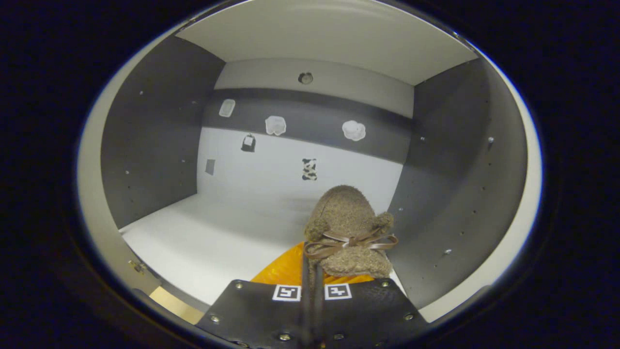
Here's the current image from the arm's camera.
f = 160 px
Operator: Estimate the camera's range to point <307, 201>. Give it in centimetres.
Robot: I'd estimate 32.1 centimetres.
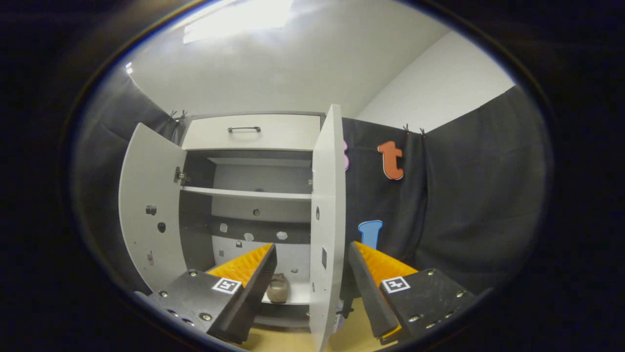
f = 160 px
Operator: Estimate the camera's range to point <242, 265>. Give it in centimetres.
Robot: I'd estimate 9.8 centimetres.
